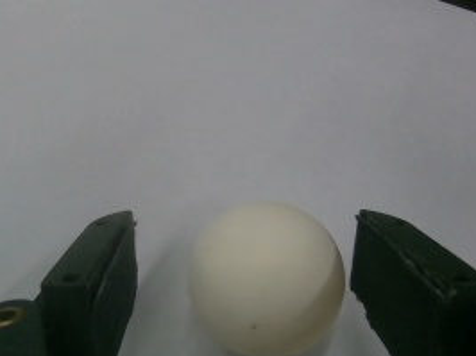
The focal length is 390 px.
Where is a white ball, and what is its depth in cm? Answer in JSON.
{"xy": [267, 278], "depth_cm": 8.6}
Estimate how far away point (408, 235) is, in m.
0.083
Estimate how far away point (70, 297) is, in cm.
6.5
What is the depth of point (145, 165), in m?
0.151
